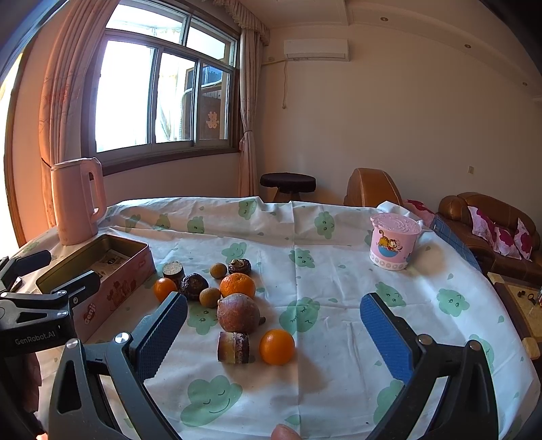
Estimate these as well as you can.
Behind pixel 284,209, at a greater camera distance, sits pixel 331,118, by one hundred sixty-four centimetres.
Comparing how far pixel 283,278 and pixel 164,192 are from the camera, the farther is pixel 164,192.
The distance of pixel 164,192 from pixel 284,209 is about one hundred thirty-six centimetres.
The distance from pixel 331,118 to pixel 202,145 is one hundred forty-nine centimetres.
From the viewpoint of this photo, pixel 202,145 is one hundred eighty-four centimetres away.
The camera sees pixel 285,64 at a depth of two hundred centimetres.
The distance between the lens and pixel 231,65 is one hundred seventy-nine centimetres.
